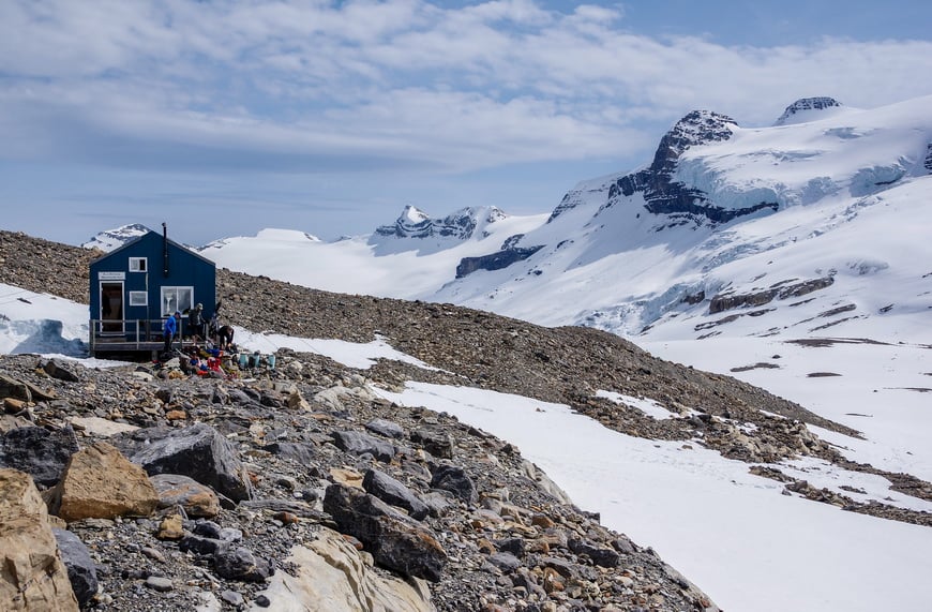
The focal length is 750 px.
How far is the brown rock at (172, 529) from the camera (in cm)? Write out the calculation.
Edges: (157, 531), (184, 531)
Actual span ≈ 25.8 cm
Apparent span = 184 − 157 = 27 px
Distance from the camera = focal length × actual span ÷ apparent span = 750 × 25.8 ÷ 27 = 716.7 cm
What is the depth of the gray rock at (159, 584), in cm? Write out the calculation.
Edges: (145, 582), (173, 585)
Actual span ≈ 23.8 cm
Apparent span = √((173 − 145)² + (585 − 582)²) = 28 px
Distance from the camera = focal length × actual span ÷ apparent span = 750 × 23.8 ÷ 28 = 637.5 cm
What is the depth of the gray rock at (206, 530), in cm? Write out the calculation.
Edges: (194, 525), (220, 533)
Actual span ≈ 26.4 cm
Apparent span = √((220 − 194)² + (533 − 525)²) = 27 px
Distance from the camera = focal length × actual span ÷ apparent span = 750 × 26.4 ÷ 27 = 733.3 cm
